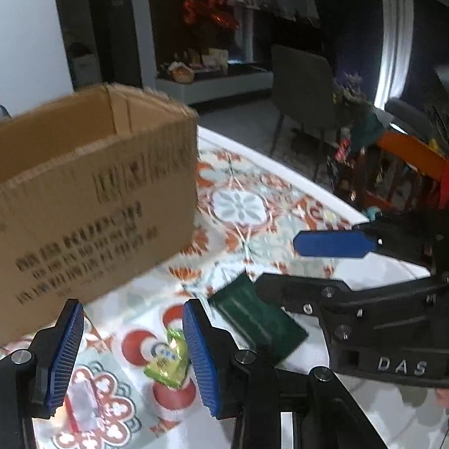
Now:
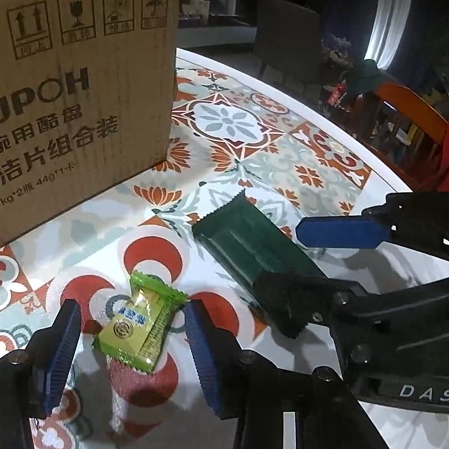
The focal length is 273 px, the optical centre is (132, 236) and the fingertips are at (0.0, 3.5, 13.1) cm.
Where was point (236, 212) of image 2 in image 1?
[238, 285]
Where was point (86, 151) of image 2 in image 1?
[138, 249]
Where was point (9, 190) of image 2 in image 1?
[88, 275]
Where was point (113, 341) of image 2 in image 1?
[156, 370]
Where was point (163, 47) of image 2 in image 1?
[188, 179]
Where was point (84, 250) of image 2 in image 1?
[136, 313]
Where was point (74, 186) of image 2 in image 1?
[129, 269]
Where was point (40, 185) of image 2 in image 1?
[108, 270]
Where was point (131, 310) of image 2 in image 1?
[168, 351]
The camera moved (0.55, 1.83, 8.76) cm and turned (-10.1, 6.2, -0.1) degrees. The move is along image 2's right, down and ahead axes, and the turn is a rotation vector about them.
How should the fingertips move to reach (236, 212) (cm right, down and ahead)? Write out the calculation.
Same point in image 1: (238, 285)
Lens distortion: too large to triangulate
Estimated depth ≈ 16.4 cm
Right of the camera ≈ 6.6 cm
Down from the camera ≈ -1.6 cm
From the fingertips = (right, down, depth) - fingertips = (6.6, -1.6, 16.4) - (0.0, 3.5, 13.1) = (6.6, -5.1, 3.3) cm
Between the fingers? no
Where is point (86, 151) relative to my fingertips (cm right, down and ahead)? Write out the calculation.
Same point in image 1: (138, 249)
Lens distortion: small
Without the rotation = (138, 249) rotated by (10.1, -6.2, 0.1) degrees = (108, 201)
Parallax in y = 201 - 151 = 50 px
Pixels from centre = 201 - 236 = -35 px
Depth = (focal length × move down - pixels from centre × move ahead) / parallax = (273 × 1.83 - (-35) × 8.76) / 50 = (499.59 - (-306.6)) / 50 = 806.19 / 50 = 16.1 cm
Right of the camera ≈ -2.8 cm
Down from the camera ≈ -5.3 cm
From the fingertips = (right, down, depth) - fingertips = (-2.8, -5.3, 16.1) - (0.0, 3.5, 13.1) = (-2.8, -8.8, 3.0) cm
Between the fingers? no
